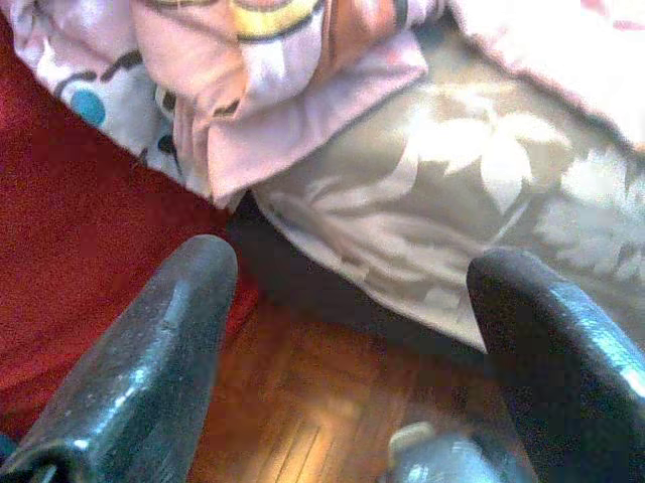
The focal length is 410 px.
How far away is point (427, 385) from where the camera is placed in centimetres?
56.6

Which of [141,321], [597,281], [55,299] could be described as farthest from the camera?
[55,299]

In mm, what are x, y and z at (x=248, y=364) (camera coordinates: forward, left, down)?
(628, 115, 191)

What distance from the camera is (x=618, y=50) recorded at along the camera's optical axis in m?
0.219

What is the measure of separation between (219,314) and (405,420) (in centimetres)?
53.6

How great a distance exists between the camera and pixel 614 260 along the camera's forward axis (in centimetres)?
25.6

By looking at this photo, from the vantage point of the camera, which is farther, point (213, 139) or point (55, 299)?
point (55, 299)

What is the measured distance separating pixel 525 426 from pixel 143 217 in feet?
1.455

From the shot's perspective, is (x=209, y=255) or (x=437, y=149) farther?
(x=437, y=149)

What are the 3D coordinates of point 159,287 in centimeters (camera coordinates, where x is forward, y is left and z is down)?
(7.3, 2.9, 0.8)

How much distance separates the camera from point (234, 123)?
25.8cm

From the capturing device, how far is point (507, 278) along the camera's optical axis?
8.5 cm

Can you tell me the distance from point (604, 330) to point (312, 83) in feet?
0.716

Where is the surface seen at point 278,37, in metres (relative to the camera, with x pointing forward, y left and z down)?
(0.212, 0.023, -0.107)

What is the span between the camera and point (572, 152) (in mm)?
234

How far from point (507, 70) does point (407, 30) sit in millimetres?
67

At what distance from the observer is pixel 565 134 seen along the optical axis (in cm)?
23.4

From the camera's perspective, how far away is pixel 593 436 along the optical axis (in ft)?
0.197

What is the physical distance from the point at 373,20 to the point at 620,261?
0.214 m

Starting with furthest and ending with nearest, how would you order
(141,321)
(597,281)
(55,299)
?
1. (55,299)
2. (597,281)
3. (141,321)

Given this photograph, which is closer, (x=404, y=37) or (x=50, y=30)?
(x=404, y=37)

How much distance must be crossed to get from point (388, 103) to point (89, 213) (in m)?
0.311

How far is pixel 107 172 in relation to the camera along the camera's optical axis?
1.310 ft
